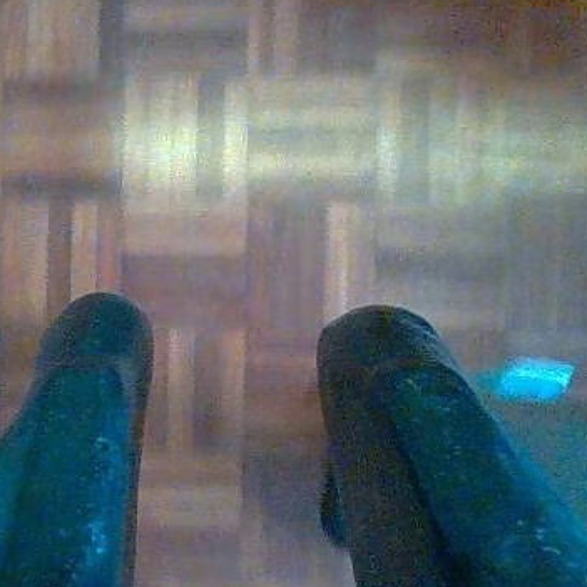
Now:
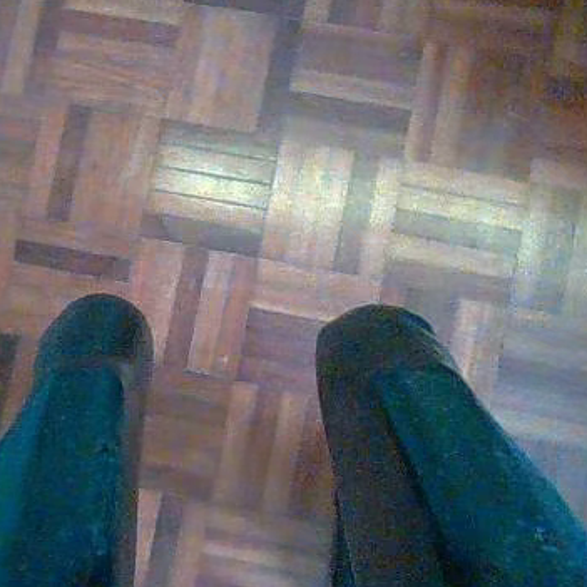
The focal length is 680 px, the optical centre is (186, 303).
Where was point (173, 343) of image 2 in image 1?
[53, 302]
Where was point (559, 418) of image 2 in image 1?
[444, 306]
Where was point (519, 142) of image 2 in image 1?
[359, 38]
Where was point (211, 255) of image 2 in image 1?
[76, 207]
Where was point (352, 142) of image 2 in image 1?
[194, 69]
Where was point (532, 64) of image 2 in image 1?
out of view
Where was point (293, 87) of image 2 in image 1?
[127, 23]
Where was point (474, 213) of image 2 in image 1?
[326, 117]
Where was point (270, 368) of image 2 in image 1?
[152, 308]
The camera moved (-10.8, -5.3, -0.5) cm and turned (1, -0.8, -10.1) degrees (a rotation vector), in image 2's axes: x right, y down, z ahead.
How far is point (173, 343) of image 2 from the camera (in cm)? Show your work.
Match in image 1: (53, 302)
Lens distortion: small
Corrected for the turn = (53, 302) rotated by (-1, 0.8, 10.1) degrees = (64, 291)
Parallax in x = 64 − 173 = -109 px
Pixels from centre = 64 − 186 = -122 px
Depth = (focal length × move right − pixels from centre × move ahead) ÷ parallax = (680 × (-10.8) − (-122) × (-0.5)) ÷ (-109) = (-7344 − 61) ÷ (-109) = -7405 ÷ (-109) = 67.9 cm
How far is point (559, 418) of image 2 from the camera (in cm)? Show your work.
Match in image 1: (444, 306)
Lens distortion: small
Corrected for the turn = (444, 306) rotated by (-1, 0.8, 10.1) degrees = (449, 364)
Parallax in x = 449 − 559 = -110 px
Pixels from centre = 449 − 186 = 263 px
Depth = (focal length × move right − pixels from centre × move ahead) ÷ parallax = (680 × (-10.8) − 263 × (-0.5)) ÷ (-110) = (-7344 − (-131.5)) ÷ (-110) = -7212.5 ÷ (-110) = 65.6 cm
